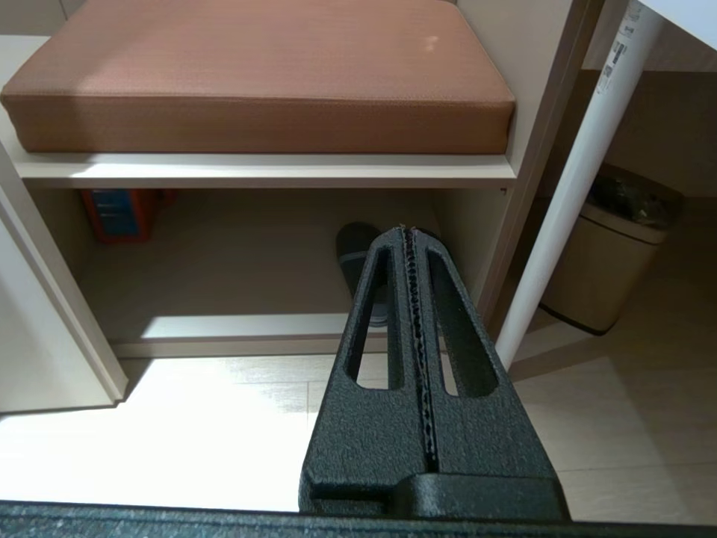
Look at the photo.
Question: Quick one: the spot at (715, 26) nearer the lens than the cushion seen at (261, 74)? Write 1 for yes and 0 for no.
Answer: 1

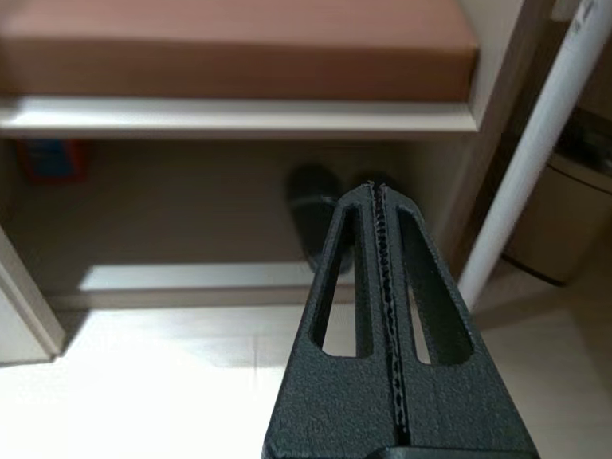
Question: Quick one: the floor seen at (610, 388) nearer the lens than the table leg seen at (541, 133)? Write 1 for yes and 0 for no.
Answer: 0

